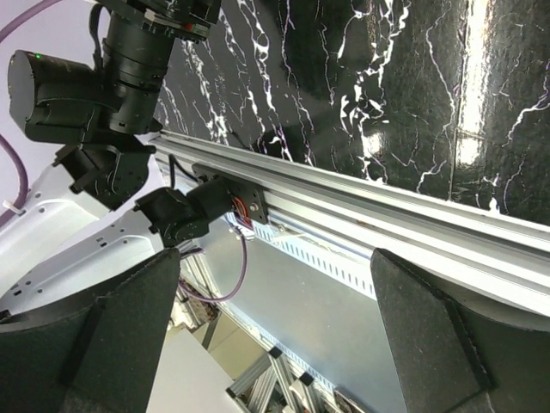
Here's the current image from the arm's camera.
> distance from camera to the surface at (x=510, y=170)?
23.4 cm.
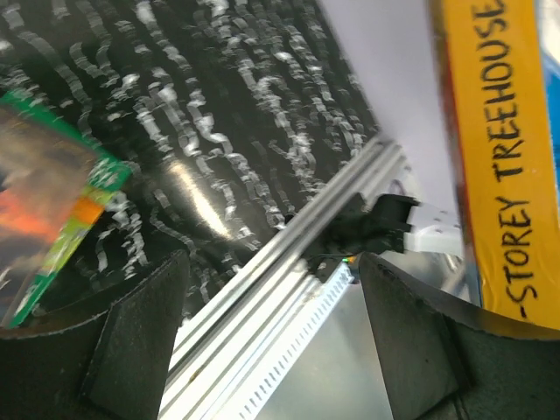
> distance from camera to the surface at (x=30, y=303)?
31.2 cm.
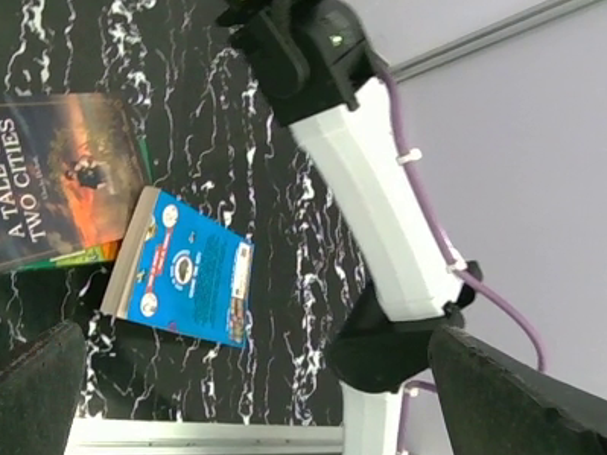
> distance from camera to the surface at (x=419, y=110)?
118.5 cm.
